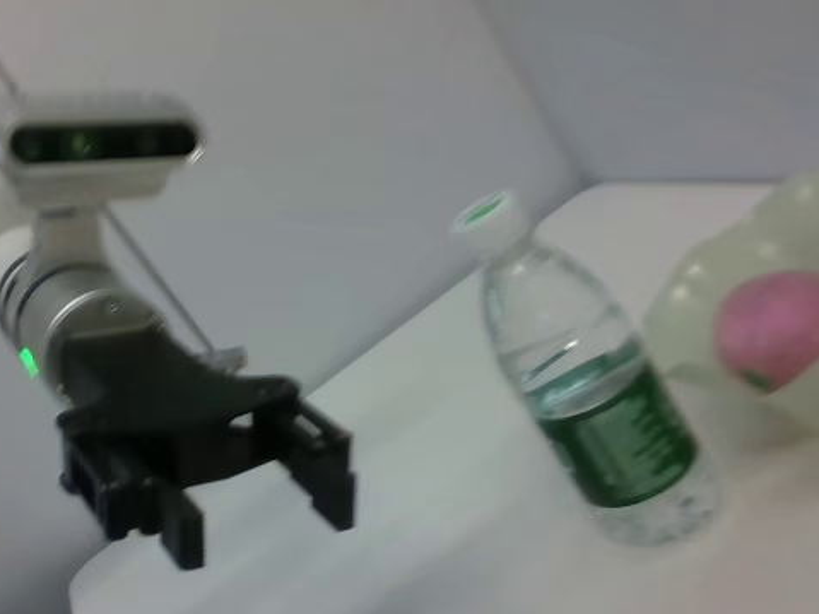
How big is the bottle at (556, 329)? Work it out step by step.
Physical size ≈ 18.1 cm
Edges: (482, 200), (676, 540)
Size in the image = √((676 − 482)² + (540 − 200)²) = 391 px
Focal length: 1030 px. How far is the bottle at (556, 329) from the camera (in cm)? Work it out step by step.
Depth = focal length × physical size / size in the image = 1030 × 18.1 / 391 = 47.7 cm
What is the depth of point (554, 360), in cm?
45.7
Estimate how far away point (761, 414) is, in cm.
52.6
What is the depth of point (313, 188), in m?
0.920
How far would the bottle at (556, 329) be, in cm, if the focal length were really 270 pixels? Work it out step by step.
Depth = focal length × physical size / size in the image = 270 × 18.1 / 391 = 12.5 cm
